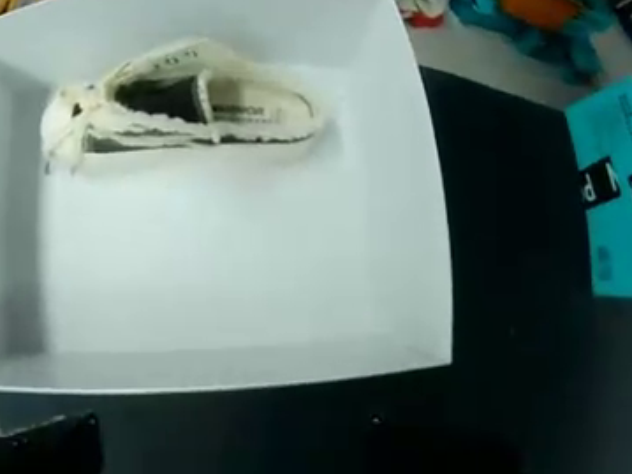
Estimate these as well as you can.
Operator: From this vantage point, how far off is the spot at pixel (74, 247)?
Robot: ~300 mm
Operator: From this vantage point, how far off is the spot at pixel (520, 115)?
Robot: ~452 mm
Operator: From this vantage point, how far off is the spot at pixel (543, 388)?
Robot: ~409 mm
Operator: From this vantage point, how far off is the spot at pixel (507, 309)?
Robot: ~403 mm
